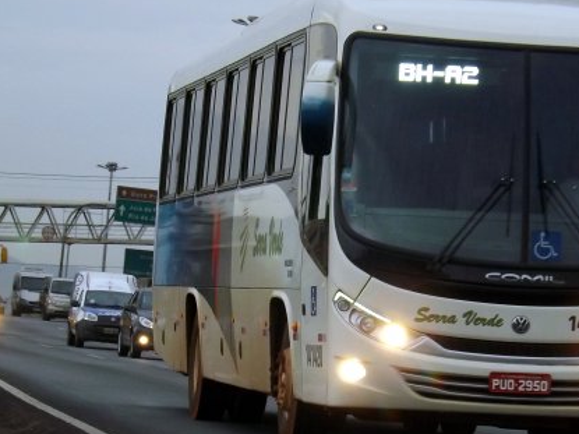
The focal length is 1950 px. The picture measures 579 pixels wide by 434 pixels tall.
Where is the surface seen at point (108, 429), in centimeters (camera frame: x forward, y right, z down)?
(1700, -158, 184)

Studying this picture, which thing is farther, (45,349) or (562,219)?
(45,349)

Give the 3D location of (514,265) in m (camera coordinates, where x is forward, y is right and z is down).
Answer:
(13.45, 1.55, 0.34)

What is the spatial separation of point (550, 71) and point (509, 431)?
7.76 metres

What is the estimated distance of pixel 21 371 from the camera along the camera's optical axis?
29.7 metres

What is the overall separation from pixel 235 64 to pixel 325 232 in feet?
15.8

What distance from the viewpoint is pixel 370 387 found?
13481mm

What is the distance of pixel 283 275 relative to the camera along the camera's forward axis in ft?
49.8

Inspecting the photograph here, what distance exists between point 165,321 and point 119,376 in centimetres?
980

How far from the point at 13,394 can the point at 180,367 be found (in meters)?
2.24

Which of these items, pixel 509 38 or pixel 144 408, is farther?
pixel 144 408

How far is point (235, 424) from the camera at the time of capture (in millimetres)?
19120

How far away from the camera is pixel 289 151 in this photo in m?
15.4

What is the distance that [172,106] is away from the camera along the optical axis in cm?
2198

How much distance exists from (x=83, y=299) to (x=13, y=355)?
14.7 m

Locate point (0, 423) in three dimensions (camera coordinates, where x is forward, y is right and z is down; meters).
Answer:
(17.77, -2.62, 1.87)

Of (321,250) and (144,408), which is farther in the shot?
(144,408)

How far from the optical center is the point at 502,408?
43.9 feet

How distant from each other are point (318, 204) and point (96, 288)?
40756mm

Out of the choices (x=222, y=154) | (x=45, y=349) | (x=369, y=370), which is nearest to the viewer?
(x=369, y=370)

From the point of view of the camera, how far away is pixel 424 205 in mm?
13585

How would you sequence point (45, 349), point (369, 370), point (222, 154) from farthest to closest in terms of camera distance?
point (45, 349) → point (222, 154) → point (369, 370)

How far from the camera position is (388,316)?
13432mm
